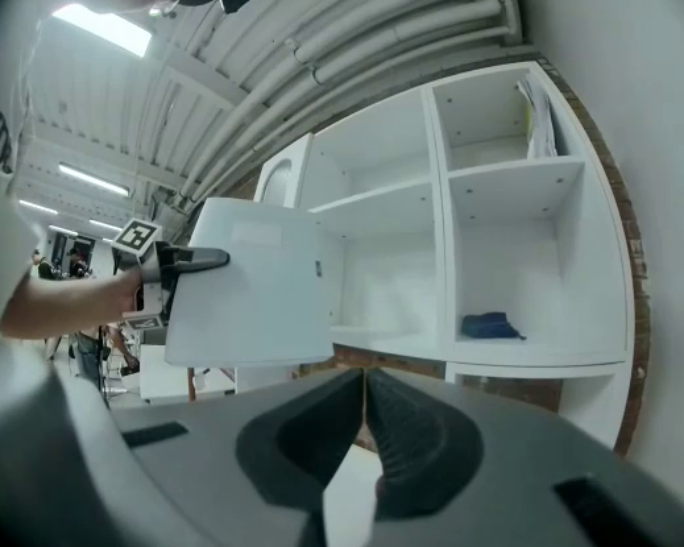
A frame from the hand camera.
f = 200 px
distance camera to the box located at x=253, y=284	313 mm
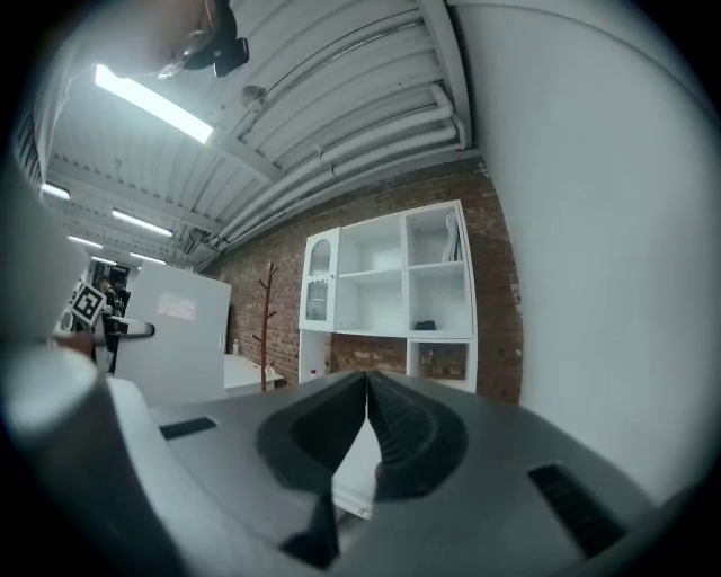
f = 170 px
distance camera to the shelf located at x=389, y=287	1077 mm
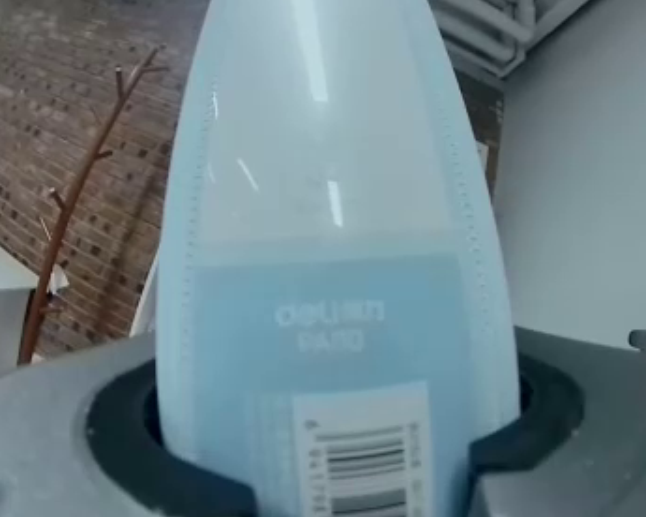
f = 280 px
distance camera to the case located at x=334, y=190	73 mm
